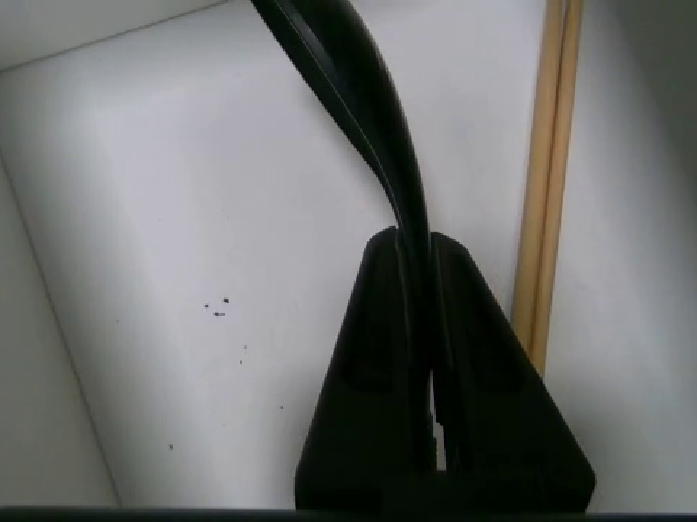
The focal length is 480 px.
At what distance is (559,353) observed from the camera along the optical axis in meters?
0.193

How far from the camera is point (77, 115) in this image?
0.636 ft

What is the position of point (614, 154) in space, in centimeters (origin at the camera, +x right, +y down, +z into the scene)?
(11.8, -4.7, 20.1)

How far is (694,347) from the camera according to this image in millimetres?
189

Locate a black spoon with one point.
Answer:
[352,100]

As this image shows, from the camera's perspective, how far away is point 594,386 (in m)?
0.191

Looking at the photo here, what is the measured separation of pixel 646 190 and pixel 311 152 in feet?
0.480

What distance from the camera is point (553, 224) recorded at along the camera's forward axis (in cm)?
19.4

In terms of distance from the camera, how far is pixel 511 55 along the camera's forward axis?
0.203m

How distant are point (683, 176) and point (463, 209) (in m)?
0.100

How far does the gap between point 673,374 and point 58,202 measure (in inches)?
10.16

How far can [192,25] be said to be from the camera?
193 mm

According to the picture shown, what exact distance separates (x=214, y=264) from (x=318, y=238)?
0.041 m

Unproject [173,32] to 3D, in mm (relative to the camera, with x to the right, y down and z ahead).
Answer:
(-69, -91, 193)

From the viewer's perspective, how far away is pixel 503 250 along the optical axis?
7.59 inches
